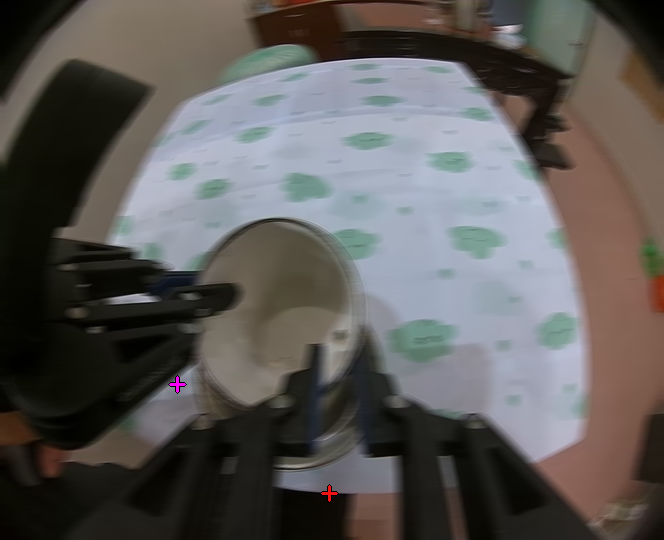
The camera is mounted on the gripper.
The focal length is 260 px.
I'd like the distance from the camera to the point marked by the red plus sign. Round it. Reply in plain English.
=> That's 0.19 m.
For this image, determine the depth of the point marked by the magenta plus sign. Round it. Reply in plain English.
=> Close to 0.26 m.
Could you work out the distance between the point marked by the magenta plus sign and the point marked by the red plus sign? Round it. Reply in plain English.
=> ~0.22 m
